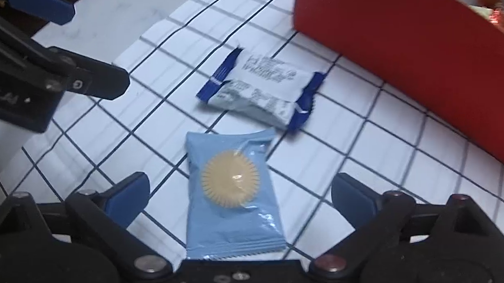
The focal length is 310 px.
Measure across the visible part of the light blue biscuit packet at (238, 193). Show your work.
Physical size ≈ 5.3 cm
Opposite edges: (189, 196), (273, 192)
Apparent size = √((273 − 189)² + (196 − 192)²) = 84 px
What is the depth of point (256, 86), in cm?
22.3
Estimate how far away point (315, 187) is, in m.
0.20
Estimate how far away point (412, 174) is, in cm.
19.7
